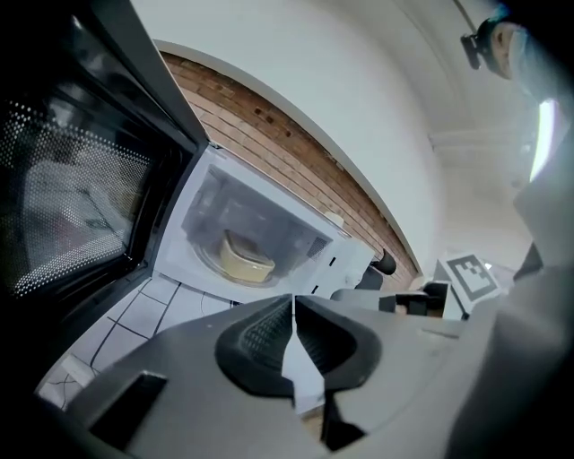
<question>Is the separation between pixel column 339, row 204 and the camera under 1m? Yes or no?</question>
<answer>Yes.</answer>
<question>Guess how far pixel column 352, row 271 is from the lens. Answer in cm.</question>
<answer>~28.9cm.</answer>
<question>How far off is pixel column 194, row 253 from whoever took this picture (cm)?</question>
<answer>~24.4cm.</answer>
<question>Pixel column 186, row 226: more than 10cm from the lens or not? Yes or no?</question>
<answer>Yes.</answer>
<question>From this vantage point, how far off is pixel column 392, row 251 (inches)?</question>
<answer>~49.7in.</answer>
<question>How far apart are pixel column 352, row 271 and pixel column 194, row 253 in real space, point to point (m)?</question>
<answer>~0.348m.</answer>
